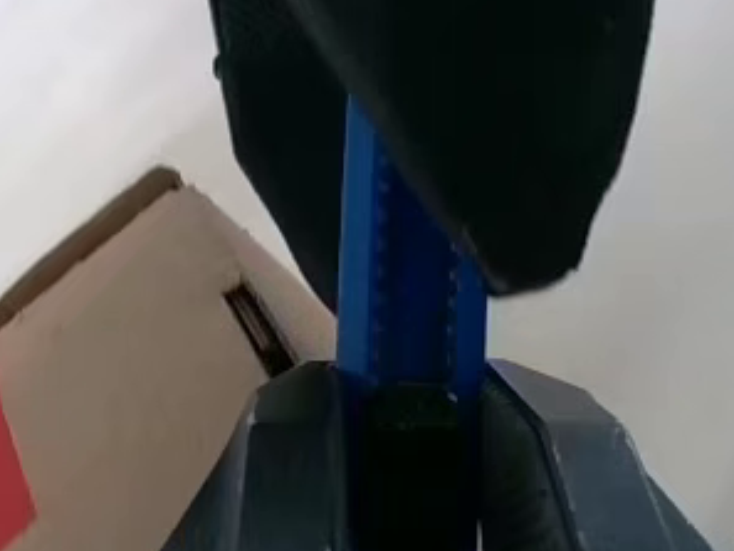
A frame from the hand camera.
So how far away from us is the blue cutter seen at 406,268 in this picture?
9.0 cm from the camera.
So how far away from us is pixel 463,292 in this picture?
9.1 cm from the camera.
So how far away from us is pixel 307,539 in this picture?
6.5 cm from the camera.
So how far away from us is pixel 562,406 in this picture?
8.1 cm from the camera.
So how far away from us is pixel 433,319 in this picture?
9.1 cm from the camera.
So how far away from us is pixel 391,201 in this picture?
9.0 cm from the camera.
